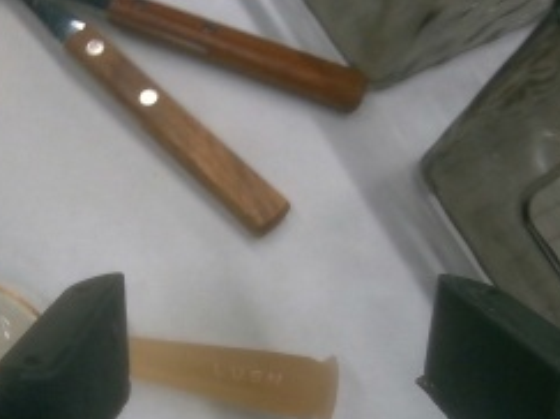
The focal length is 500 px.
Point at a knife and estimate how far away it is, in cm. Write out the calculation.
Pixel: (247, 196)
Edges: (139, 120), (164, 94)
Span in pixels = √((164 − 139)² + (120 − 94)²) = 36 px
Actual span ≈ 1.3 cm
Depth = focal length × actual span ÷ span in pixels = 500 × 1.3 ÷ 36 = 18.1 cm
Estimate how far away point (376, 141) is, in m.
0.19
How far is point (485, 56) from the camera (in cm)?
20.6
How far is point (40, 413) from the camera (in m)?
0.07
